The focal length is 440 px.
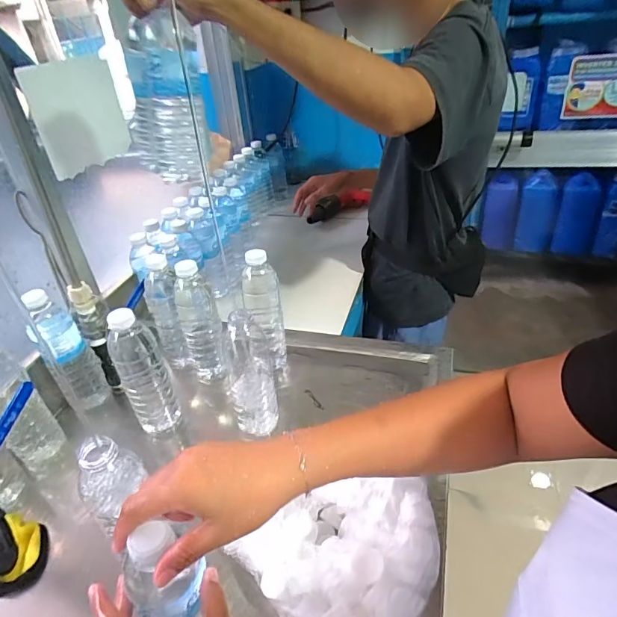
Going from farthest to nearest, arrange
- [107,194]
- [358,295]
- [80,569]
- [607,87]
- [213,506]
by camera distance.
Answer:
1. [607,87]
2. [358,295]
3. [107,194]
4. [80,569]
5. [213,506]

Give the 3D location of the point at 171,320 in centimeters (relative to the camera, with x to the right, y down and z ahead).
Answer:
(-21.8, 1.8, 69.8)

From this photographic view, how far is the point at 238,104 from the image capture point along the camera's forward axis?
130.8cm

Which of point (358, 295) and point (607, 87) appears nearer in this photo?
point (358, 295)

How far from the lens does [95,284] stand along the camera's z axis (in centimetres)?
81.3

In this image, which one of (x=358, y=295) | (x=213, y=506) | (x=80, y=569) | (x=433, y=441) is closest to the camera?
(x=213, y=506)

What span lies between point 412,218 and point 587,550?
0.665m

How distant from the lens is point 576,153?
1.262m

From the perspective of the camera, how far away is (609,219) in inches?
85.02

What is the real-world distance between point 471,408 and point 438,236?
0.574 meters

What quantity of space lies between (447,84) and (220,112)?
0.895 meters

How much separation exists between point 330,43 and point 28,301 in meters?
0.510

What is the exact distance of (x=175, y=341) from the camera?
72.8 centimetres

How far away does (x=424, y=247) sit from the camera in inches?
35.50

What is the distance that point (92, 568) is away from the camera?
677 millimetres

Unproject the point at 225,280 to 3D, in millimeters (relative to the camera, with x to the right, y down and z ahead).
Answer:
(-199, -67, 1046)

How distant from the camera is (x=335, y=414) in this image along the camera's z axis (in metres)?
0.675

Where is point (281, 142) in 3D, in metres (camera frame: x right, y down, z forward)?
(-0.088, -0.551, 1.453)

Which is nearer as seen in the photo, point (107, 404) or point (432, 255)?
point (107, 404)

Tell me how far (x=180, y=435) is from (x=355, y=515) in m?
0.318

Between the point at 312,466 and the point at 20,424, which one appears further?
the point at 20,424

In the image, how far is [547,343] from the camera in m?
2.103

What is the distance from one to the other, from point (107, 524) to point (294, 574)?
18.6 centimetres
